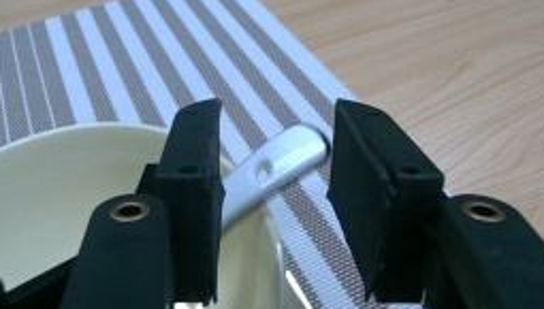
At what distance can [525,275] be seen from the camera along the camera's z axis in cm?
6.2

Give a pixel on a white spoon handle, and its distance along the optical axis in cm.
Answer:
(280, 165), 13.4 cm

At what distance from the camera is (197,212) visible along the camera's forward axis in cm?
8.1

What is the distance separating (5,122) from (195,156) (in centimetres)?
22.4

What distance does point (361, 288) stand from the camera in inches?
7.57

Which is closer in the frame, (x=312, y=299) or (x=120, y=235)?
(x=120, y=235)

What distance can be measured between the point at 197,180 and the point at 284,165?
5.7 centimetres

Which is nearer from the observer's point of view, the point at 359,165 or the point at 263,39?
the point at 359,165

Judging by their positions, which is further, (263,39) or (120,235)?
(263,39)

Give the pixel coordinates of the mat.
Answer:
(1,79)

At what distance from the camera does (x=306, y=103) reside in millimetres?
267

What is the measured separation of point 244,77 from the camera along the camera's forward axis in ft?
0.930

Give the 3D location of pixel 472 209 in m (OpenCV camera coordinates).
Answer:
(0.032, 0.009, 0.076)

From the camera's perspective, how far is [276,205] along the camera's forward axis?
0.220 metres

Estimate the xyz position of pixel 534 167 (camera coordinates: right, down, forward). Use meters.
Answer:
(0.128, 0.006, 0.235)

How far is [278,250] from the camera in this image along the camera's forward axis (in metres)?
0.125

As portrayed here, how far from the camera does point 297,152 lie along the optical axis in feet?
0.441

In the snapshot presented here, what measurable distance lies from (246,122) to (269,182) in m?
0.127
